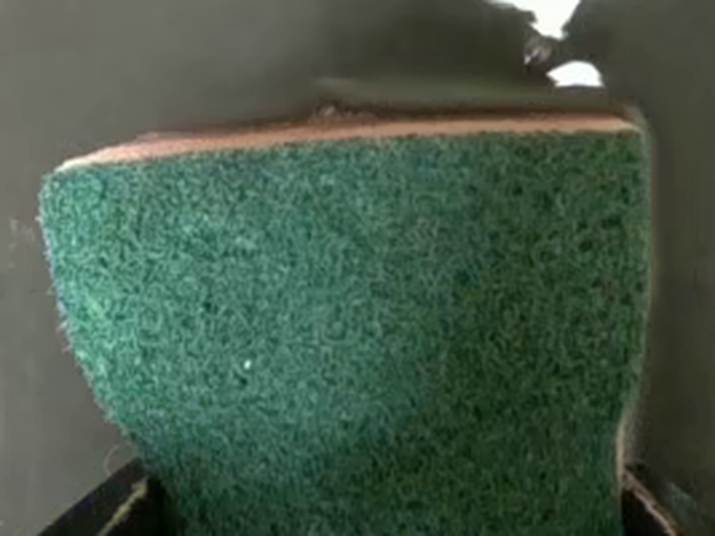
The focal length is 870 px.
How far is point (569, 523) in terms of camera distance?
7.5cm

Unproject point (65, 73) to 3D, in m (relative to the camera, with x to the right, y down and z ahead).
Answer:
(-0.036, -0.024, 0.106)

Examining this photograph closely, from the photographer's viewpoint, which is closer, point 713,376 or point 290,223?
point 290,223

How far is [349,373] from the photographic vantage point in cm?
7.3

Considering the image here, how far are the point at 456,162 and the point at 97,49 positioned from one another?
0.056m

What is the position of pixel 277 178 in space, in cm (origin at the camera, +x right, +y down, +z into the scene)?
(-0.7, -0.8, 7.2)

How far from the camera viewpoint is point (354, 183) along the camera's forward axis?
71 mm

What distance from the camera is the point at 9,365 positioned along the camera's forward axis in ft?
0.376

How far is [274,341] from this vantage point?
0.074 m

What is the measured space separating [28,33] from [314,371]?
0.061 metres

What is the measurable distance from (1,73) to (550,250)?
7.3 centimetres

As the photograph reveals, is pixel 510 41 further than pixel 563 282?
Yes

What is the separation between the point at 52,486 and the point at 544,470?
0.072 m

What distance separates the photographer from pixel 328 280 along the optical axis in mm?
72

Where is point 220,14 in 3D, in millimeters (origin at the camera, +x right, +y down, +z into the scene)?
(-16, -30, 102)

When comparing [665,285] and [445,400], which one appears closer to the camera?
[445,400]

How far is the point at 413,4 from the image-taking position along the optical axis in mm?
99

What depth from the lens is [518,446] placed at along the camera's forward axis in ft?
0.241

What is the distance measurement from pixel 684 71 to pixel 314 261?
53mm

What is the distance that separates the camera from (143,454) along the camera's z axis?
0.271 ft

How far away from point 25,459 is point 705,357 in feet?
0.286
